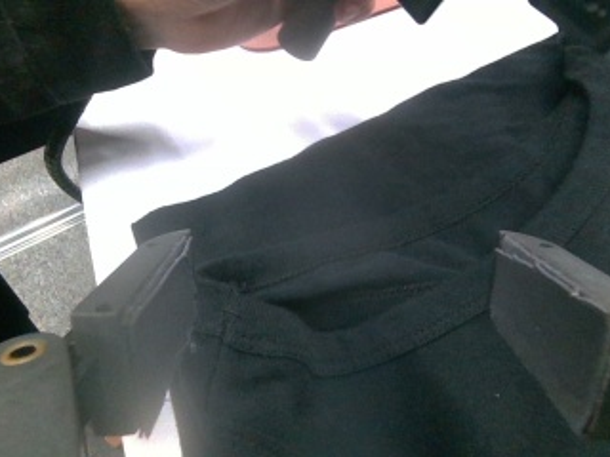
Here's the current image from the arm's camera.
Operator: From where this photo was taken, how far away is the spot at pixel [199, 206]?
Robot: 20 cm.
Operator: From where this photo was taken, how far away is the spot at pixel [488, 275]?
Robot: 16 cm.
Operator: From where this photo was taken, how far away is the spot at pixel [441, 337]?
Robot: 15 cm.
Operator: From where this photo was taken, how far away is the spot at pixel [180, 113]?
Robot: 26 cm.
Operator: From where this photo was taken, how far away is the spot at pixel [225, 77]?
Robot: 28 cm.
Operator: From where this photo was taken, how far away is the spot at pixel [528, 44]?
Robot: 27 cm.
